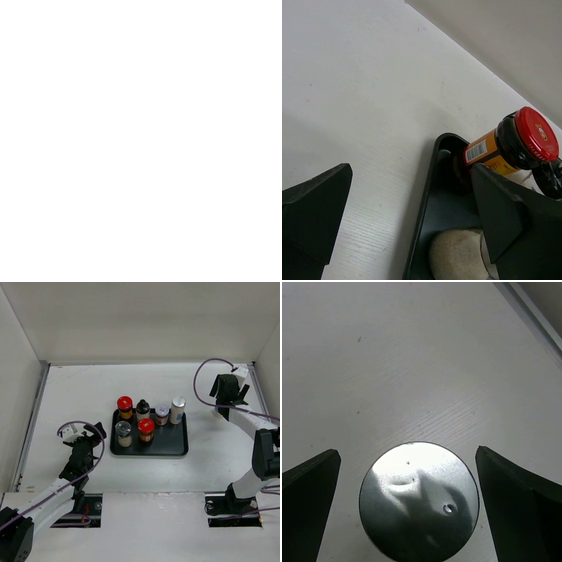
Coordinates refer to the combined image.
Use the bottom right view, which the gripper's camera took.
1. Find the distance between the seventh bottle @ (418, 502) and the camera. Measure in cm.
12.2 centimetres
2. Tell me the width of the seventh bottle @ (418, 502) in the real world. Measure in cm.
5.7 centimetres
